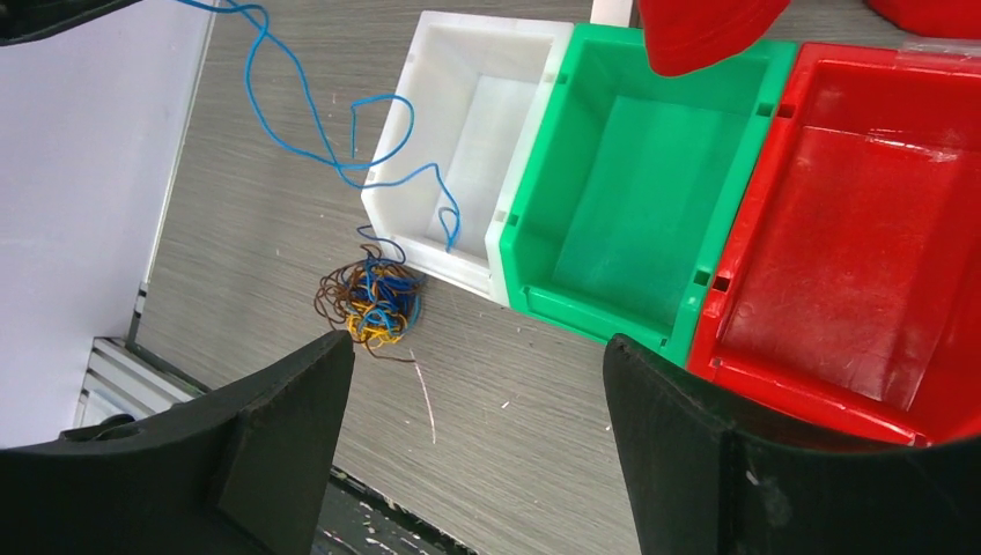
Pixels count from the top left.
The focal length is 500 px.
**Question:** Please report the distance between the lens and the white bin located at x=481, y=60. I need it in cm. Use a full sentence.
**Answer:** Seen from the camera, the white bin lies at a depth of 38.0 centimetres.

**Question:** hand lined up w/ the white bin to within 3 centimetres?
**Answer:** nope

